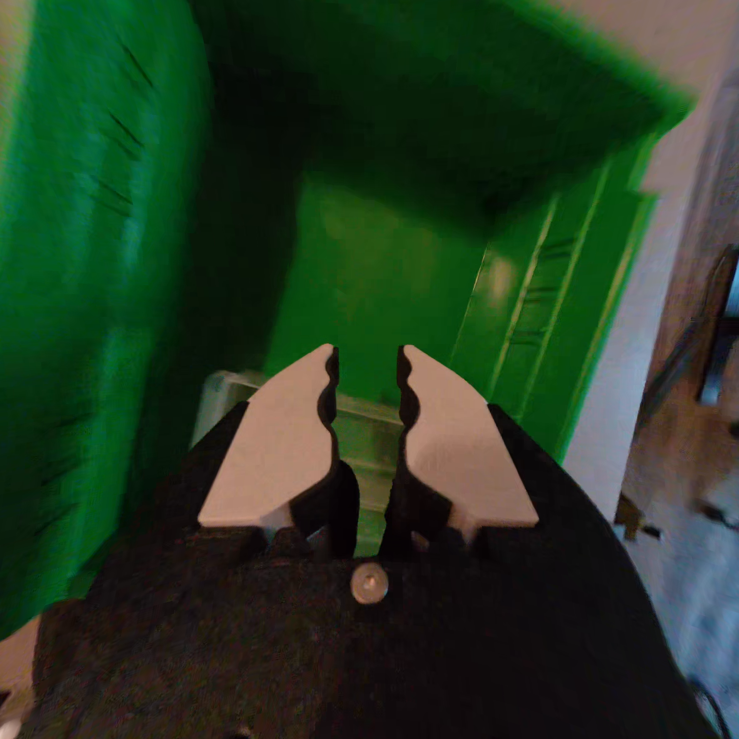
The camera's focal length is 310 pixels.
Pixel (170, 205) is how far from the camera?
a) 6.1 inches
b) 2.5 inches
c) 3.9 inches
=> a
What's the additional depth of the green bin located at (379, 259) compared with pixel (475, 6)?
a) 3.9 inches
b) 8.4 inches
=> a
Pick the nearer of pixel (696, 188) and pixel (290, 205).
a) pixel (290, 205)
b) pixel (696, 188)
=> a
